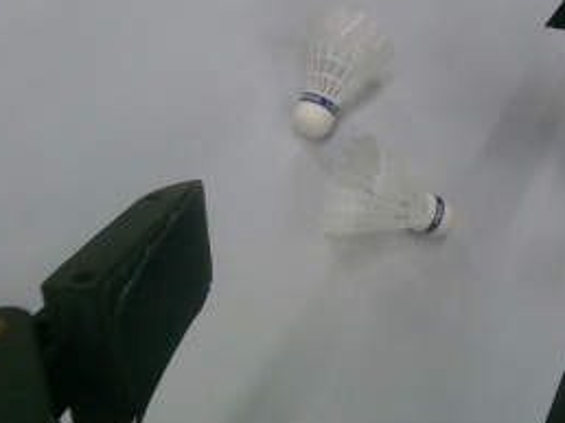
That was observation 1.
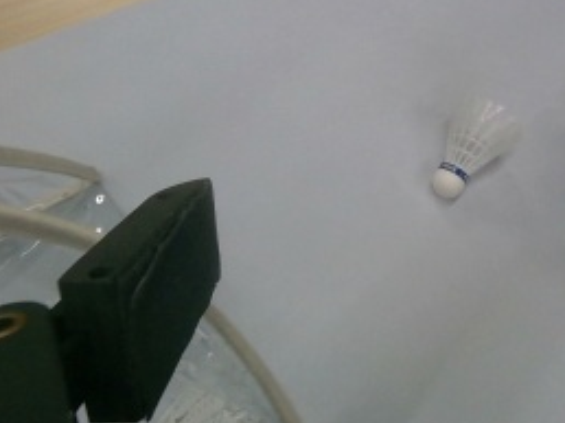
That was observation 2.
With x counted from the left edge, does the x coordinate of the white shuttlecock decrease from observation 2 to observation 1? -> yes
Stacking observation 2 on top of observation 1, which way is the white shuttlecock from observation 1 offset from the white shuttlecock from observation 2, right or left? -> left
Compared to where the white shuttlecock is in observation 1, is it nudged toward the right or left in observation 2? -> right
